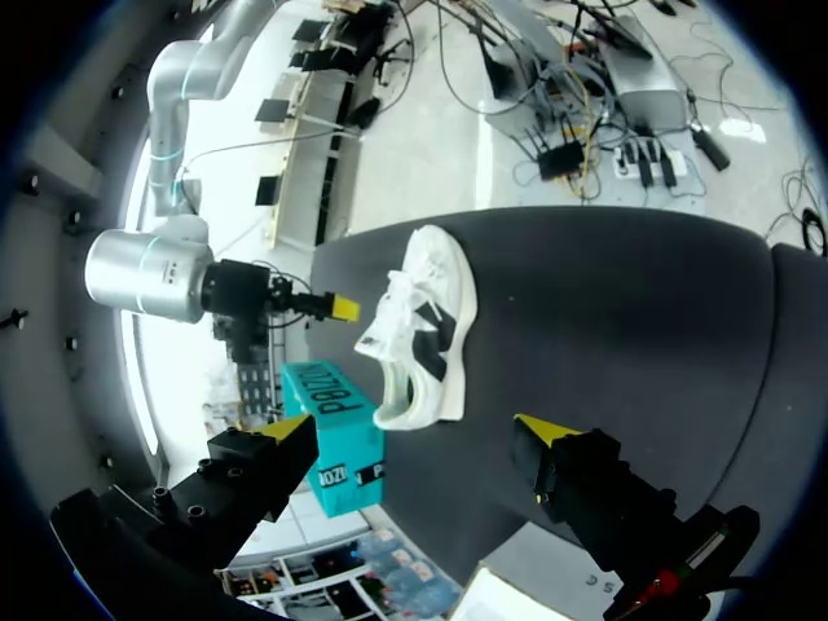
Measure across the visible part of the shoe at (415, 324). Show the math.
True span ≈ 27.9 cm
Edge pixels: (402, 428), (429, 226)
Span in the image = √((429 − 402)² + (428 − 226)²) = 204 px
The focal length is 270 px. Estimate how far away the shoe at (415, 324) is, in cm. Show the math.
Distance = focal length × true span ÷ span in the image = 270 × 27.9 ÷ 204 = 36.9 cm
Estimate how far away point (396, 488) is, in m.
0.541
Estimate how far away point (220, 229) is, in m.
2.396
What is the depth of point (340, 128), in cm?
248.0
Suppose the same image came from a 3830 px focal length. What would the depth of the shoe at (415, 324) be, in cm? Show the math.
Distance = focal length × true span ÷ span in the image = 3830 × 27.9 ÷ 204 = 523.8 cm
